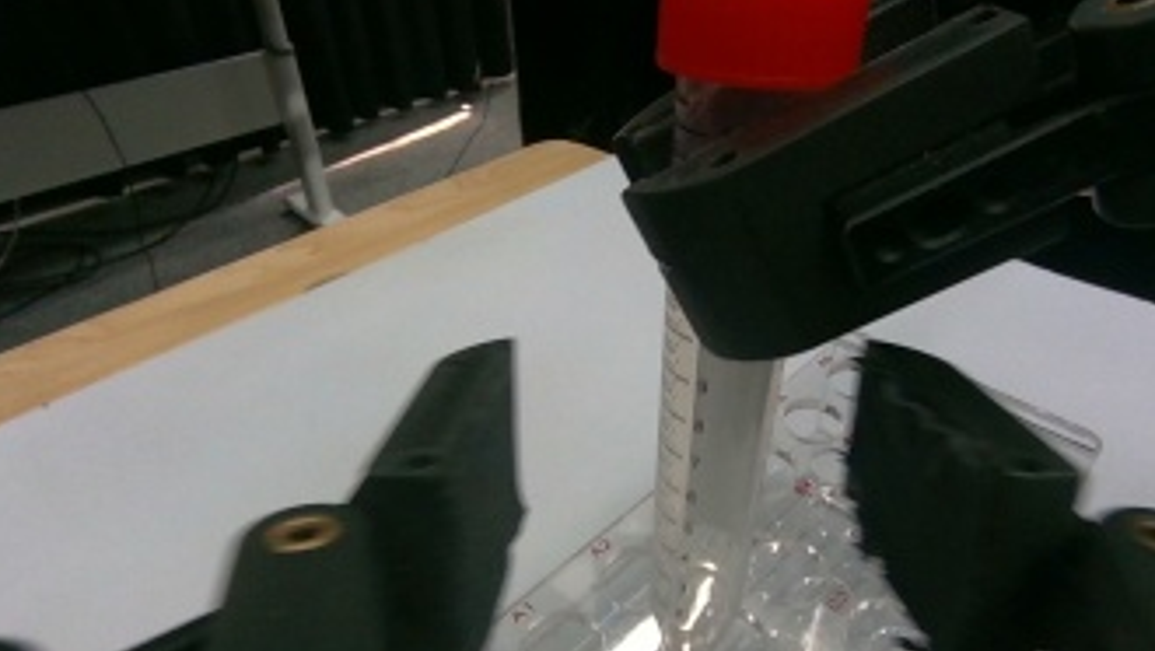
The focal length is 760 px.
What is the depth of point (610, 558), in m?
0.176
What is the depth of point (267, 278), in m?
0.449
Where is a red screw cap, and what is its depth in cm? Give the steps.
Location: (761, 19)
Edges: (659, 22), (866, 22)
Size in the image = 866 - 659 = 207 px
Real size ≈ 2.0 cm
Distance = focal length · real size / size in the image = 760 · 2.0 / 207 = 7.3 cm
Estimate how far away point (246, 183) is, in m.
1.969
